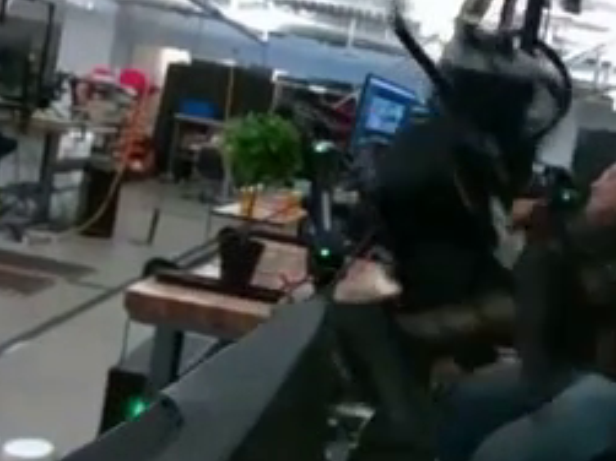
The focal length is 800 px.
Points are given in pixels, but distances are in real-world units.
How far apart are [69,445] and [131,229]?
292.6cm

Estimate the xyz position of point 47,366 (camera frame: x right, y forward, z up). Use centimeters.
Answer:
(-104.6, 344.8, -55.4)

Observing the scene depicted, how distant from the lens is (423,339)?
383mm

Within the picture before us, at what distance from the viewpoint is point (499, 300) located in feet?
1.23

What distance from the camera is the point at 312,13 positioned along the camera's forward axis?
17.463 ft

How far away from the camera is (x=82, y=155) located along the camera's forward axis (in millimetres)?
5482

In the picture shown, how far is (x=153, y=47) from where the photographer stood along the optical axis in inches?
216.48

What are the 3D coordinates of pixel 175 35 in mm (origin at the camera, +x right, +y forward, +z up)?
(-871, 5482, 1318)

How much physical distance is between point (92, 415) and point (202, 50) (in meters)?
3.08

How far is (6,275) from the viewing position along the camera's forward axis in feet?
15.04

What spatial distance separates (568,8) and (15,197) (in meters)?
3.80

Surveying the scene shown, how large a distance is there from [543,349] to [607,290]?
4.1 cm

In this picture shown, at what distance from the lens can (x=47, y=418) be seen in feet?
9.75

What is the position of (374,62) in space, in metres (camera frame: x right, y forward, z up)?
(0.455, 5.295, 1.129)

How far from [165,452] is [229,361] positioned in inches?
0.74

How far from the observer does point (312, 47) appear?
5.37 metres

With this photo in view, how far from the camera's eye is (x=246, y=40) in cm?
542.7
